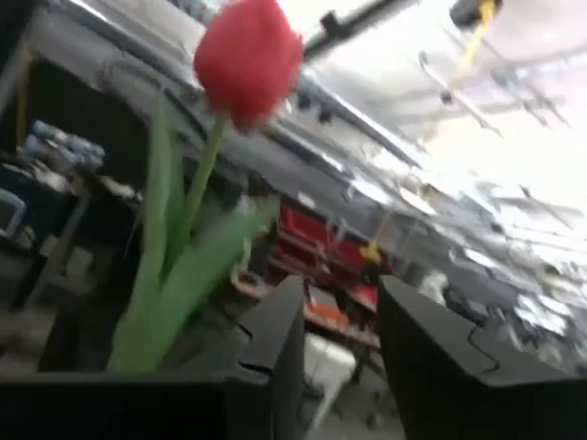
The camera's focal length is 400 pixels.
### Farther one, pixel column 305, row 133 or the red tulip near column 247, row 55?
Pixel column 305, row 133 sits farther back.

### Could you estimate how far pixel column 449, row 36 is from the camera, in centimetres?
Around 288.8 cm.

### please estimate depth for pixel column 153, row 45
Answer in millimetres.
4260 mm or so.

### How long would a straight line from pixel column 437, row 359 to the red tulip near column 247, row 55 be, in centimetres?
Close to 11.4 cm.

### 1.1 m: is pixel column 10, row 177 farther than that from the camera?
yes

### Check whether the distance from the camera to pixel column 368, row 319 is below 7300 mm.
yes

